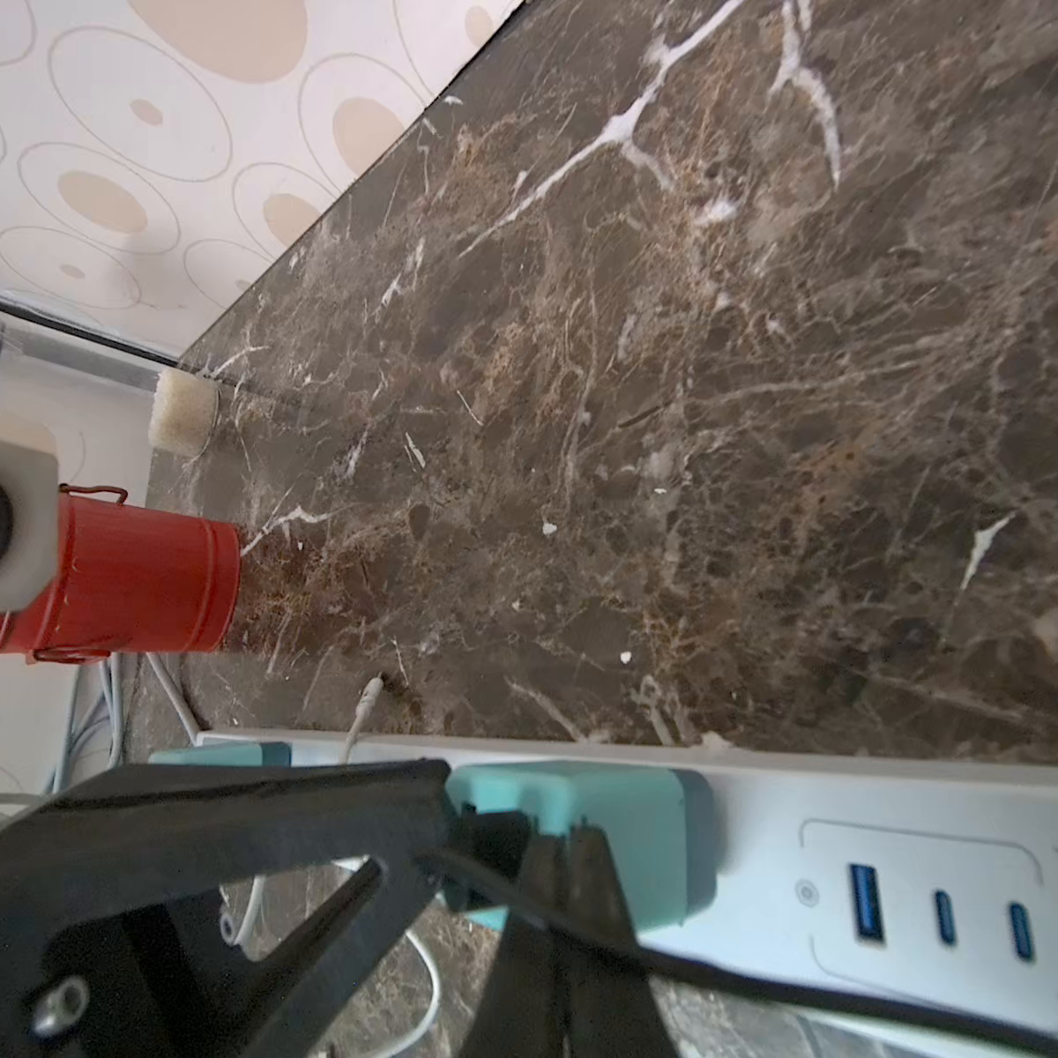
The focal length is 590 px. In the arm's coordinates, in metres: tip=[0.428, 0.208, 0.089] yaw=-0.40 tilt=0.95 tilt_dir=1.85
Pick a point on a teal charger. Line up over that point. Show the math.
Teal charger: pixel (651, 806)
Spot straight below the gripper: (677, 825)
Offset right in the picture ≈ -0.004 m
Offset up in the picture ≈ 0.004 m
Picture right, in the arm's axes = (cos(yaw), sin(yaw)) = (cos(-0.40), sin(-0.40)) = (0.921, -0.389)
Picture up, in the arm's axes = (-sin(yaw), cos(yaw)) = (0.389, 0.921)
Move = offset right × picture right + offset up × picture up = -0.004 × (0.921, -0.389) + 0.004 × (0.389, 0.921) = (-0.002, 0.005) m
Target = tip + move = (0.428, 0.208) + (-0.002, 0.005) = (0.426, 0.213) m
Distance to move = √((-0.002)² + 0.005²) = 0.005 m
Lined up before the move (within 0.02 m)? 0.005 < 0.02, so yes
